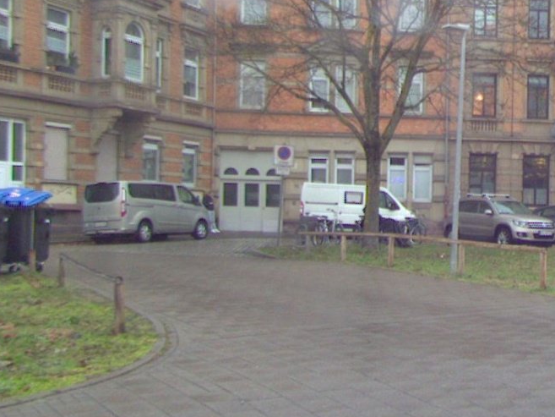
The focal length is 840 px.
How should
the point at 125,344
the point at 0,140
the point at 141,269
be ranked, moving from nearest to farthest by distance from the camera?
the point at 125,344, the point at 141,269, the point at 0,140

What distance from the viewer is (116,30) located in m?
31.6

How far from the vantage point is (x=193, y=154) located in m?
37.6

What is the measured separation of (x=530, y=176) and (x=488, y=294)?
102 feet

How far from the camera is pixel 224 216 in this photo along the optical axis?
3860 cm

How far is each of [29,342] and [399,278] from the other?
7562 mm

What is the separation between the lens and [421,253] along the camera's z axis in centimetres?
2162

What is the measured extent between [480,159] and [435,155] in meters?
4.33

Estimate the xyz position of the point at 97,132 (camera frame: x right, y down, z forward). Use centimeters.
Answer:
(-621, -260, 3201)

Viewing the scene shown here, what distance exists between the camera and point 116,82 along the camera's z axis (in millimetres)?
31528

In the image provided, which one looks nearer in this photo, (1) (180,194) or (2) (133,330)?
(2) (133,330)

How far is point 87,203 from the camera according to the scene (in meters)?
28.7

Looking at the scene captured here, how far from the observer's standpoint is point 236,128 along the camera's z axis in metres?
38.1

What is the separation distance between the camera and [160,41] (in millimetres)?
35570

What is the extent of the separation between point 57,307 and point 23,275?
4.47 m

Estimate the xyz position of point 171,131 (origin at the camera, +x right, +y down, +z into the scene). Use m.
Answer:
(-4.13, -3.02, 35.93)

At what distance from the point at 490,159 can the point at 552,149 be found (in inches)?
169

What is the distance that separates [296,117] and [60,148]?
10.7 m

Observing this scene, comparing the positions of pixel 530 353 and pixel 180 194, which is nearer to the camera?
pixel 530 353

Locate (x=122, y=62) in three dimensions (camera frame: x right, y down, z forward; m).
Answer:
(-5.34, -5.00, 31.80)

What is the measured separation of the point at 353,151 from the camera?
37.9m

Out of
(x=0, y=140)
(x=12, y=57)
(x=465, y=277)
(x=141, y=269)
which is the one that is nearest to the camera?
(x=465, y=277)

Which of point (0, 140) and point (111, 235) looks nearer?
point (0, 140)
